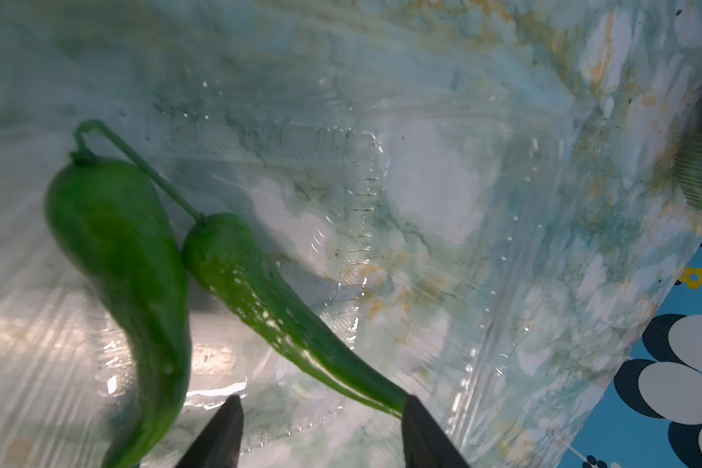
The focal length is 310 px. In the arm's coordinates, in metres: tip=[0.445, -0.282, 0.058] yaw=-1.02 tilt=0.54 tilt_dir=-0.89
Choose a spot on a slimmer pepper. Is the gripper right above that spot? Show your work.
Slimmer pepper: at (267, 313)
Going straight down, the gripper lands at: (266, 336)
Offset right in the picture: about -0.006 m
Offset up in the picture: about 0.026 m
Picture right, in the arm's axes = (cos(yaw), sin(yaw)) = (cos(-1.02), sin(-1.02)) = (0.523, -0.852)
Picture up, in the arm's axes = (-sin(yaw), cos(yaw)) = (0.852, 0.523)
Move = offset right * picture right + offset up * picture up = -0.006 * (0.523, -0.852) + 0.026 * (0.852, 0.523) = (0.019, 0.019) m
Goal = tip + move = (0.445, -0.282) + (0.019, 0.019) = (0.464, -0.263) m
Distance to move = sqrt(0.019^2 + 0.019^2) = 0.027 m
Lined up (within 0.02 m)? 0.027 >= 0.02, so no
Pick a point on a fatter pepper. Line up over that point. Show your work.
Fatter pepper: at (119, 264)
Going straight down, the gripper lands at: (266, 336)
Offset right in the picture: about -0.042 m
Offset up in the picture: about 0.050 m
Picture right, in the arm's axes = (cos(yaw), sin(yaw)) = (cos(-1.02), sin(-1.02)) = (0.523, -0.852)
Picture up, in the arm's axes = (-sin(yaw), cos(yaw)) = (0.852, 0.523)
Move = offset right * picture right + offset up * picture up = -0.042 * (0.523, -0.852) + 0.050 * (0.852, 0.523) = (0.021, 0.062) m
Goal = tip + move = (0.445, -0.282) + (0.021, 0.062) = (0.466, -0.220) m
Distance to move = sqrt(0.021^2 + 0.062^2) = 0.065 m
Lined up before the move (within 0.02 m)? 0.065 >= 0.02, so no
